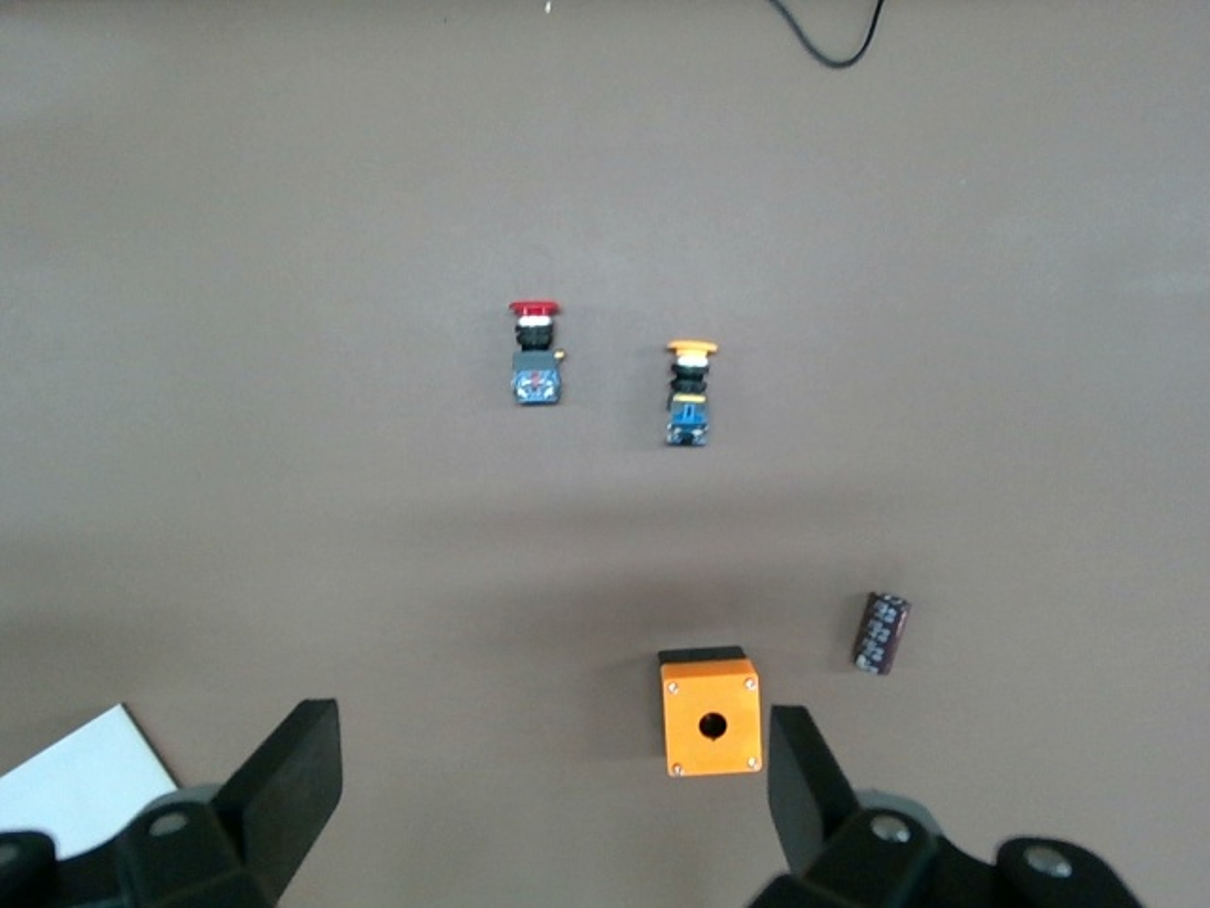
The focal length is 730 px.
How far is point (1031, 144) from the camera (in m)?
0.570
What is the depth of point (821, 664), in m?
0.615
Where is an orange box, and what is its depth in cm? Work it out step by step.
Location: (711, 685)
Opposite edges: (708, 650), (716, 772)
Size in pixels = √((716 − 708)² + (772 − 650)²) = 122 px
Actual size ≈ 9.3 cm
Distance from the camera = focal length × actual size ÷ size in pixels = 730 × 9.3 ÷ 122 = 55.6 cm
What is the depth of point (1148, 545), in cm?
60.5
